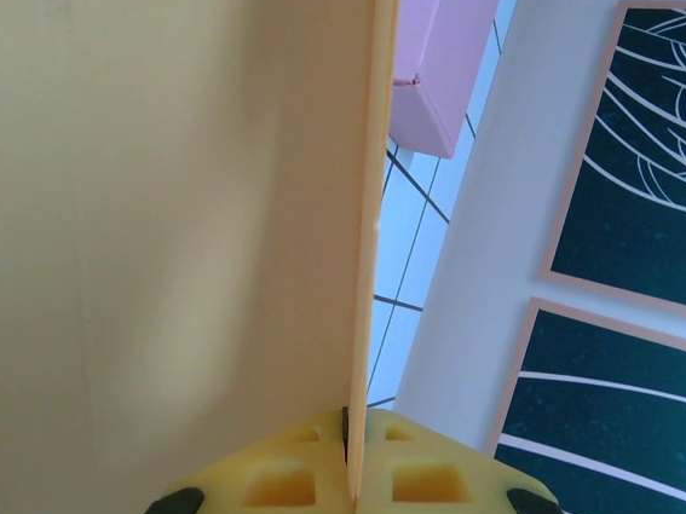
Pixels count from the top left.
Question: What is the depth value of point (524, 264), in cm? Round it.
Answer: about 52 centimeters

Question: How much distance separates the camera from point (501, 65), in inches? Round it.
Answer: about 22 inches

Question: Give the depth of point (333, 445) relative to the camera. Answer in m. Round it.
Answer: about 0.08 meters

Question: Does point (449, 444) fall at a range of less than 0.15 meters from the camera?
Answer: yes

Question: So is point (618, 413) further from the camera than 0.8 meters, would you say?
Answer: no

